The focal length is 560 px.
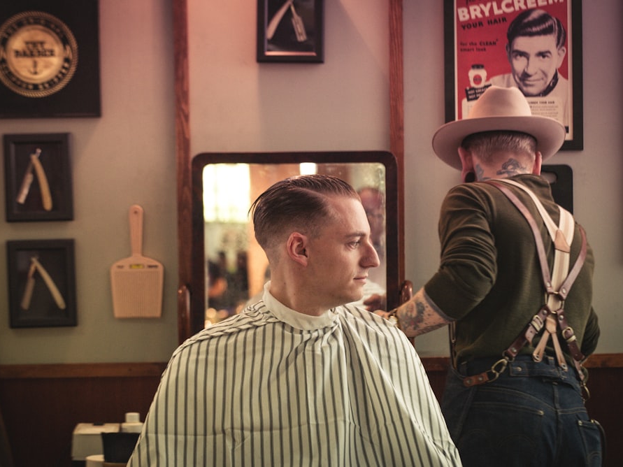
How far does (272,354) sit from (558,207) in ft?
3.28

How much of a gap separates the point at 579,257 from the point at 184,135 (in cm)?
181

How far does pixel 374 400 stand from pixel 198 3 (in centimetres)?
215

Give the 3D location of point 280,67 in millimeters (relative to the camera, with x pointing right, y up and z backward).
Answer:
(-154, 812, -2728)

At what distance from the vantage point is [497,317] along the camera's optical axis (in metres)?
1.61

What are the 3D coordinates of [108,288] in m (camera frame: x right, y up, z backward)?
(-1.00, -0.27, -2.74)

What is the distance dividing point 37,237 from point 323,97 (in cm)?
156

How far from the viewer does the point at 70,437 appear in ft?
8.88

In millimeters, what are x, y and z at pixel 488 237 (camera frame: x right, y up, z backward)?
(500, -11, -1592)

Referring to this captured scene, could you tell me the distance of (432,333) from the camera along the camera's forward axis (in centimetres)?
279

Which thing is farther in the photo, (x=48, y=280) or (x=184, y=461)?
(x=48, y=280)

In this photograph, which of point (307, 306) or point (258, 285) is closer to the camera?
point (307, 306)

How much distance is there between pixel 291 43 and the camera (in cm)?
269

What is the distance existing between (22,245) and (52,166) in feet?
1.33

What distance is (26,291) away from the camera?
8.82 ft

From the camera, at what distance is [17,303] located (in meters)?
2.68

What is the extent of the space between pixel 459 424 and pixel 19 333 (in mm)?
2148

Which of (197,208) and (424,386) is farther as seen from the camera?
(197,208)

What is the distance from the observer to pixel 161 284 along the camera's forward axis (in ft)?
8.89

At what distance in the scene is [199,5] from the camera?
8.85ft

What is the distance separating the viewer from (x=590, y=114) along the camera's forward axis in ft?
9.19
